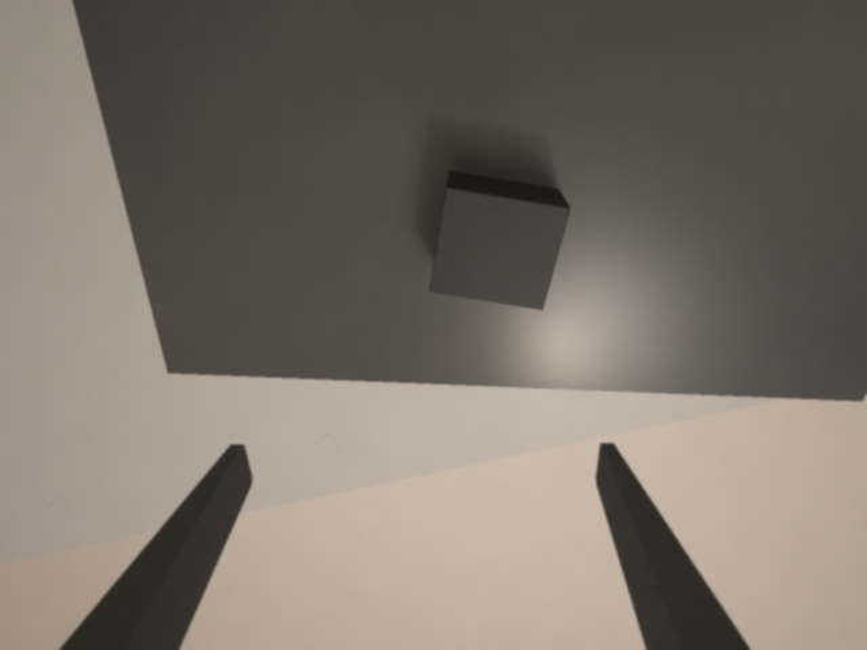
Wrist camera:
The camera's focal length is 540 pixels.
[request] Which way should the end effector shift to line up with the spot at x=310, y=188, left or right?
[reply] left
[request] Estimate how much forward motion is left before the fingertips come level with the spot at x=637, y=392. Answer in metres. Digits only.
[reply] 0.335
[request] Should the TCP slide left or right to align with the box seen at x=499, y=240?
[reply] right
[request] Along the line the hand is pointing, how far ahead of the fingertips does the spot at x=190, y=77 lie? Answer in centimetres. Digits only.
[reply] 34.4
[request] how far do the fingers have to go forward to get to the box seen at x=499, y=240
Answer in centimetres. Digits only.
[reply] 27.8
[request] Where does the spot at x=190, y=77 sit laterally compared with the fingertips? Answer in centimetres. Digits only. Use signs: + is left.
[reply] 19.4
